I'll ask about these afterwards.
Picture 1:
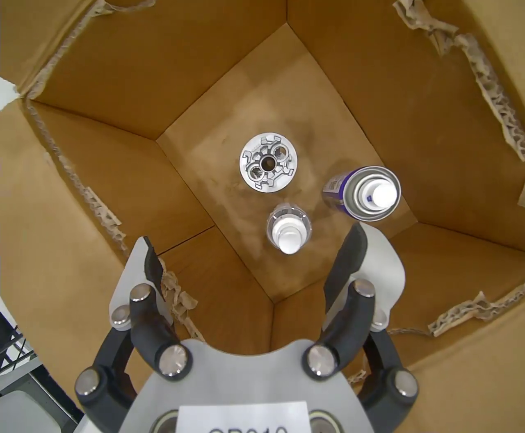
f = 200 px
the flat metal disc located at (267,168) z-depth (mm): 208
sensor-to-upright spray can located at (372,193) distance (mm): 141
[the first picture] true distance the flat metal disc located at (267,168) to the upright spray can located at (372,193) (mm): 104
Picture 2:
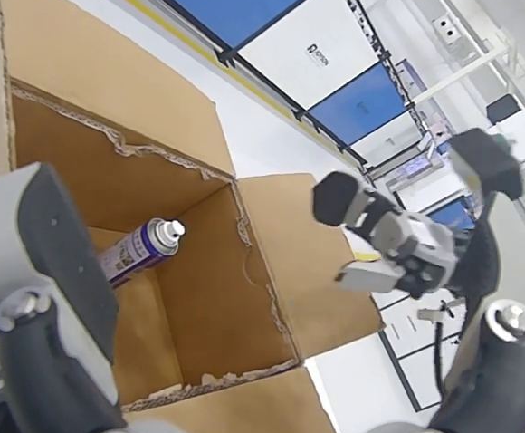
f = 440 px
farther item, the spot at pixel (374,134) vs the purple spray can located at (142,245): spot at pixel (374,134)
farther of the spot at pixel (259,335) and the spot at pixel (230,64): spot at pixel (230,64)
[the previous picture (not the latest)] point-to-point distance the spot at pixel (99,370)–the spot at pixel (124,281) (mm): 35
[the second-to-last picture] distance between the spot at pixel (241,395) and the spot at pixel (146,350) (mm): 34
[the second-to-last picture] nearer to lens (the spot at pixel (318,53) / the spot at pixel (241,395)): spot at pixel (241,395)
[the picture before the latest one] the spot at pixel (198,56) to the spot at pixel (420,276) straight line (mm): 292
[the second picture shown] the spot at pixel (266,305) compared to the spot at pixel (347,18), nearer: spot at pixel (266,305)
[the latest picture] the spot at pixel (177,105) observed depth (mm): 497
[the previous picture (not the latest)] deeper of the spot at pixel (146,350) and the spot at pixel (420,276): spot at pixel (420,276)
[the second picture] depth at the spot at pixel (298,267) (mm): 506
